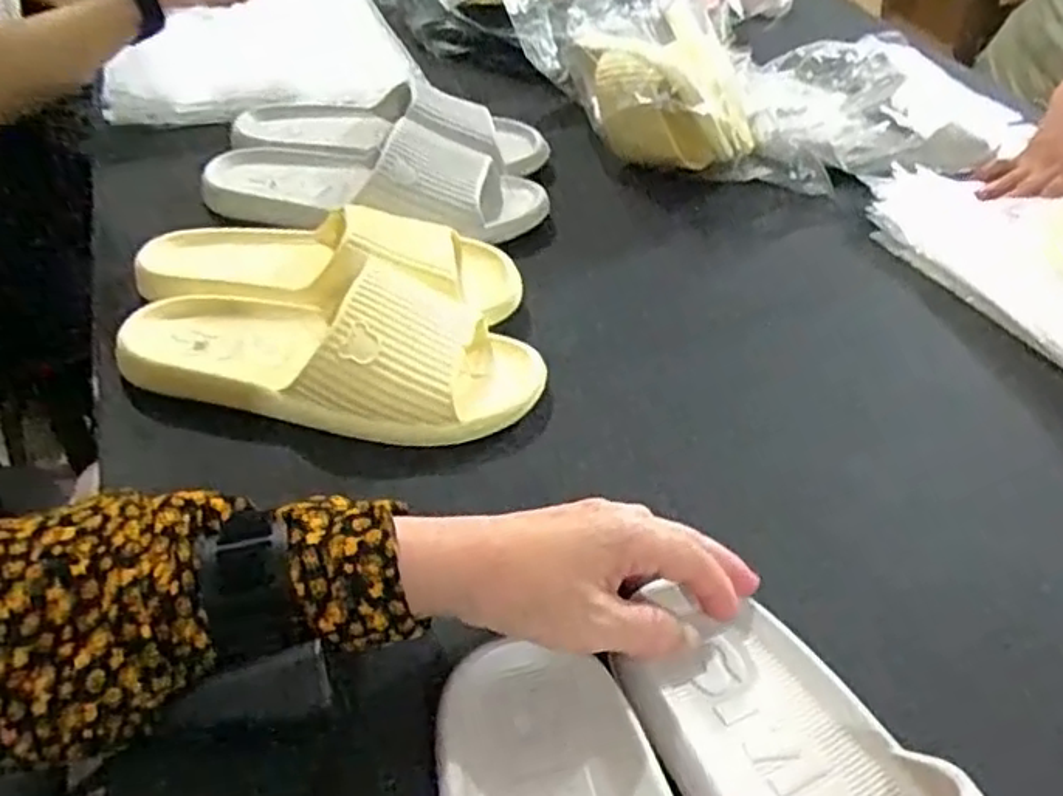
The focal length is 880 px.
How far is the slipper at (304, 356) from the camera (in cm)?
52.0
